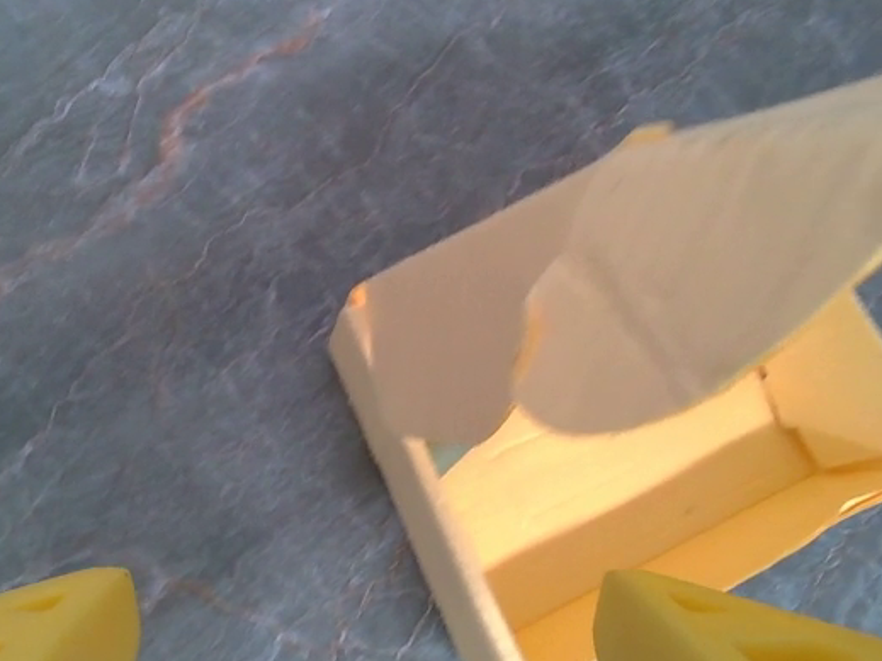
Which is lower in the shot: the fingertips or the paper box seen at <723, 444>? The fingertips
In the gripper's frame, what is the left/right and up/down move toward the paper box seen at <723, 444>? Right: 0.12 meters / down: 0.06 meters
